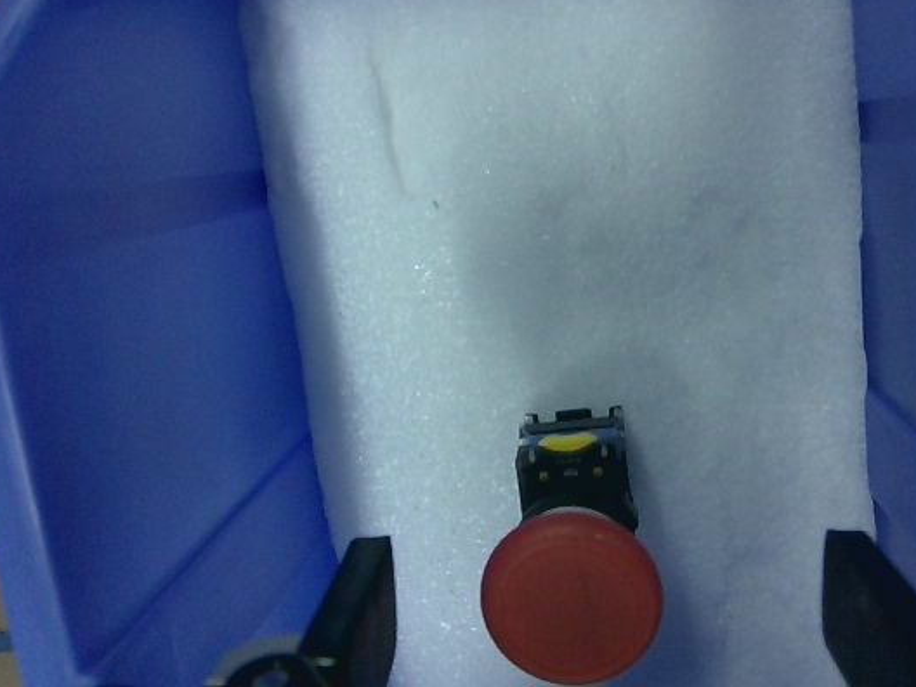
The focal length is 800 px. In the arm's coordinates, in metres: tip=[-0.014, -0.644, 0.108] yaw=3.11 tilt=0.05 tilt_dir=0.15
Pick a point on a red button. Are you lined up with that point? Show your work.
Red button: pixel (573, 592)
Spot straight below the gripper: (602, 552)
Gap right in the image ~ -0.006 m
Gap up in the image ~ -0.009 m
Image right, in the arm's axes = (cos(yaw), sin(yaw)) = (cos(3.11), sin(3.11)) = (-1.000, 0.032)
Image up, in the arm's axes = (-sin(yaw), cos(yaw)) = (-0.032, -1.000)
Move = gap right * image right + gap up * image up = -0.006 * (-1.000, 0.032) + (-0.009) * (-0.032, -1.000) = (0.006, 0.009) m
New position = tip + move = (-0.014, -0.644) + (0.006, 0.009) = (-0.008, -0.635) m
Distance to move = sqrt(0.006**2 + 0.009**2) = 0.011 m
Lined up (within 0.02 m)? 0.011 < 0.02, so yes
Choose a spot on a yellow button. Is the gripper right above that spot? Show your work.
Yellow button: pixel (573, 443)
Spot straight below the gripper: (602, 552)
Gap right in the image ~ -0.006 m
Gap up in the image ~ 0.009 m
Image right, in the arm's axes = (cos(yaw), sin(yaw)) = (cos(3.11), sin(3.11)) = (-1.000, 0.032)
Image up, in the arm's axes = (-sin(yaw), cos(yaw)) = (-0.032, -1.000)
Move = gap right * image right + gap up * image up = -0.006 * (-1.000, 0.032) + 0.009 * (-0.032, -1.000) = (0.006, -0.009) m
New position = tip + move = (-0.014, -0.644) + (0.006, -0.009) = (-0.008, -0.653) m
Distance to move = sqrt(0.006**2 + (-0.009)**2) = 0.011 m
Lined up (within 0.02 m)? 0.011 < 0.02, so yes
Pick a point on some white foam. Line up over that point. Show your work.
White foam: pixel (564, 167)
Spot straight below the gripper: (602, 552)
Gap right in the image ~ -0.008 m
Gap up in the image ~ 0.079 m
Image right, in the arm's axes = (cos(yaw), sin(yaw)) = (cos(3.11), sin(3.11)) = (-1.000, 0.032)
Image up, in the arm's axes = (-sin(yaw), cos(yaw)) = (-0.032, -1.000)
Move = gap right * image right + gap up * image up = -0.008 * (-1.000, 0.032) + 0.079 * (-0.032, -1.000) = (0.005, -0.079) m
New position = tip + move = (-0.014, -0.644) + (0.005, -0.079) = (-0.009, -0.723) m
Distance to move = sqrt(0.005**2 + (-0.079)**2) = 0.079 m
Lined up before moving (within 0.02 m)? 0.079 >= 0.02, so no
